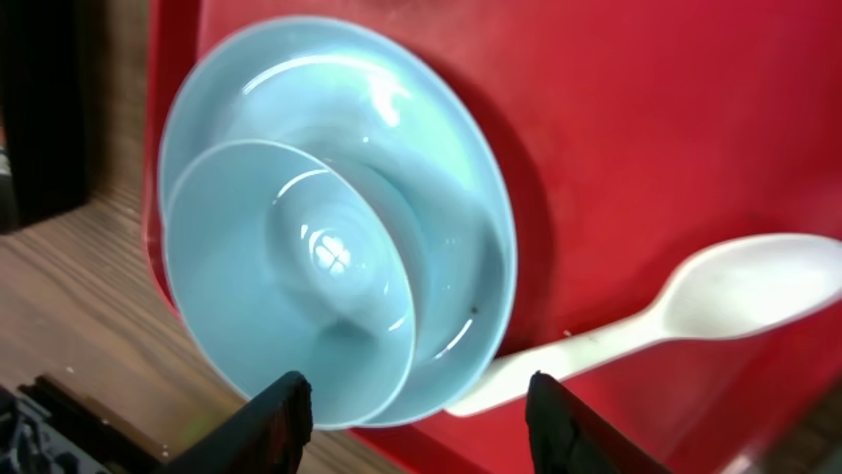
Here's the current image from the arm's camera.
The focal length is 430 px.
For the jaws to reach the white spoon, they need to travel 10.8 cm to the right, 0.3 cm up and 4.4 cm forward.
